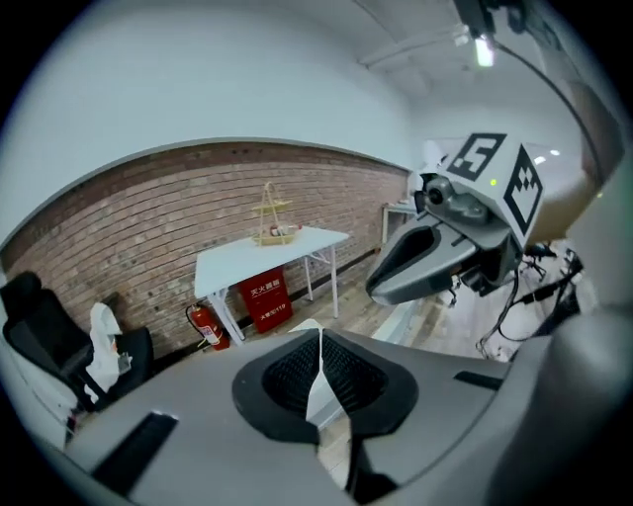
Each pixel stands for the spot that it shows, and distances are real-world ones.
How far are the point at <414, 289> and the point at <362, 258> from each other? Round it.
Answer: 2.1 m.
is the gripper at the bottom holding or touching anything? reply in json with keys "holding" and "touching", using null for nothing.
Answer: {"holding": null, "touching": null}
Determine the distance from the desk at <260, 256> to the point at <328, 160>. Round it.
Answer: 1.2 m.
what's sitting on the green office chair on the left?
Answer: the office chair is actually black, and there's something white draped on it.
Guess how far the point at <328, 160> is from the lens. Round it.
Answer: 1.3 m.
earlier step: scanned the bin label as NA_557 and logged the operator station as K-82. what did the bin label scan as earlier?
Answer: the bin label scanned as NA_557.
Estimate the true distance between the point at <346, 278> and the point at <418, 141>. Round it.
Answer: 3.1 m.
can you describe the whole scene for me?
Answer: it's a fisheye view of an indoor room with a white wall that has a brick section along its lower part. a white table with a small tiered stand on it is near the wall, with a red box and a fire extinguisher by it and an office chair off to the left. a gripper fills the bottom of the view, and another gripper-like device with black and white square markers is on the right.
